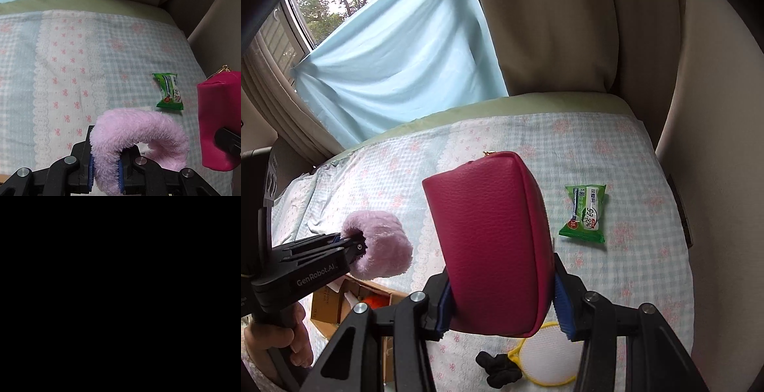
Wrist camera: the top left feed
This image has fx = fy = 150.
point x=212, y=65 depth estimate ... 62.9 centimeters
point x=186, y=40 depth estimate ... 53.8 centimeters
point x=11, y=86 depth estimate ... 30.8 centimeters
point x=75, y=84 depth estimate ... 35.6 centimeters
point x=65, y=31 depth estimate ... 40.8 centimeters
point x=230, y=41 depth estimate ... 50.6 centimeters
